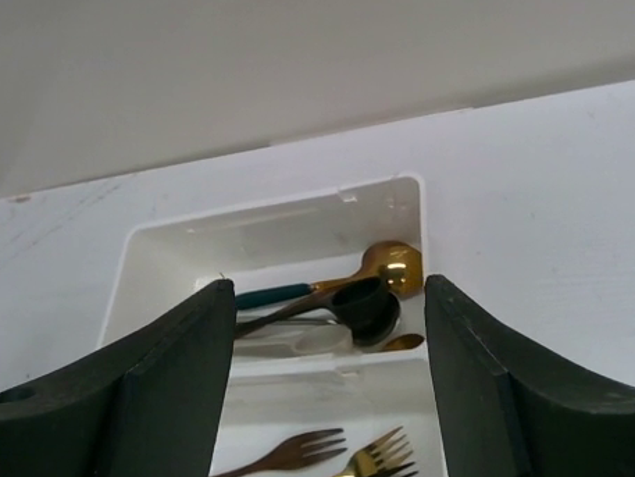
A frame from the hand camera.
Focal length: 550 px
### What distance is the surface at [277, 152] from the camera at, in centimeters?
60.9

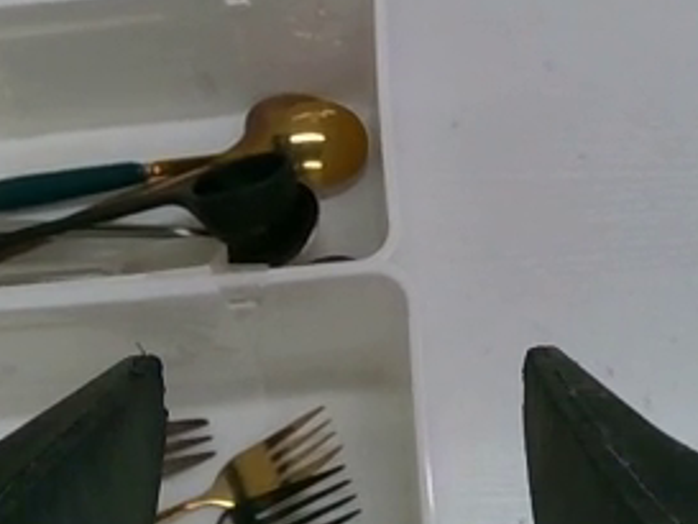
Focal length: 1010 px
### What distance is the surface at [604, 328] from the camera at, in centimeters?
42.2

